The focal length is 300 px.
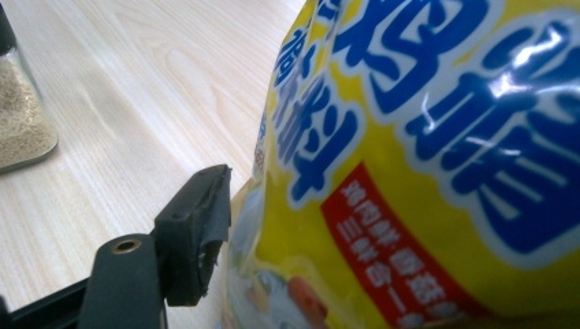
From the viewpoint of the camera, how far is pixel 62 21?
0.283 m

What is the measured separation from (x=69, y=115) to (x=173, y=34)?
153 mm

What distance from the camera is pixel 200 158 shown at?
0.683 feet

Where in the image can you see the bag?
[424, 172]

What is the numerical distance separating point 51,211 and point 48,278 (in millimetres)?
38

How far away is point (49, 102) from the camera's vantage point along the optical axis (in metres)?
0.210

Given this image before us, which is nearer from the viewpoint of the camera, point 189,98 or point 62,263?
point 62,263

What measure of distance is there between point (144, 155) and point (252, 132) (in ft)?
0.267

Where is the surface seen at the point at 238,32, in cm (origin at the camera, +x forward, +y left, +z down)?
(35.5, 6.1, -15.8)

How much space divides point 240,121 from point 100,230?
12.8 cm

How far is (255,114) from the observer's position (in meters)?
0.256

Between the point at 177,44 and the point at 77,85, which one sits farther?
the point at 177,44

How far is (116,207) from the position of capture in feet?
0.552

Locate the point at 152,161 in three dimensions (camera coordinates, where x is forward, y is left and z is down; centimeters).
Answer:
(19.6, 9.1, -0.2)

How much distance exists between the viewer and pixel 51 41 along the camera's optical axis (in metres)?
0.258

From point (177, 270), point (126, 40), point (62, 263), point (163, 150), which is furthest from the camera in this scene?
point (126, 40)

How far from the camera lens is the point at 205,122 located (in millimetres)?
234

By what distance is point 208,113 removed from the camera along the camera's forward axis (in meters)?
0.243
